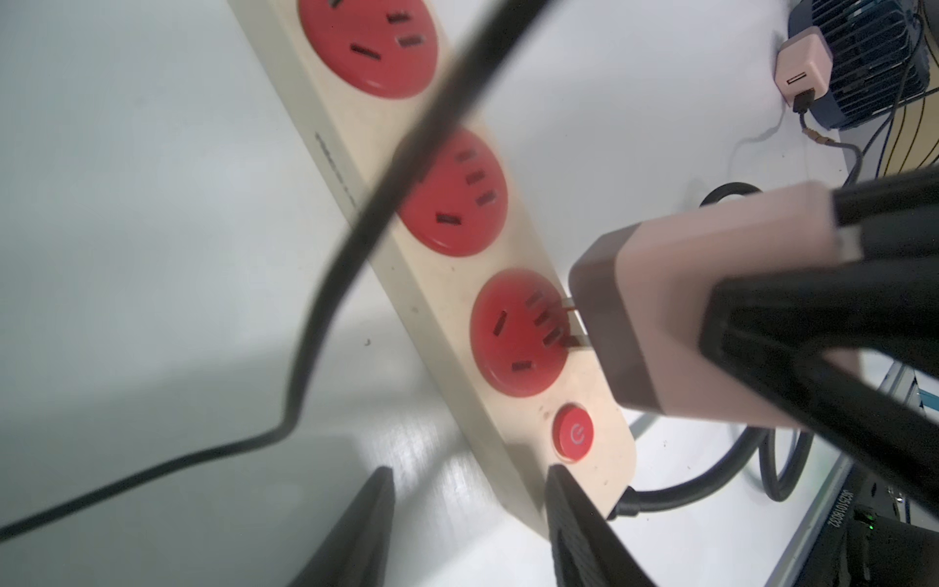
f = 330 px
If the gripper had to move its fingertip point to the red button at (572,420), what x, y, z displacement in m along the camera axes (x right, y forward, z up) would that be?
(0.032, 0.007, 0.013)

Where does the power strip lie, in m, relative to the point between the gripper's closed fingertips? Use camera axes x right, y forward, z up.
(-0.029, -0.012, 0.095)

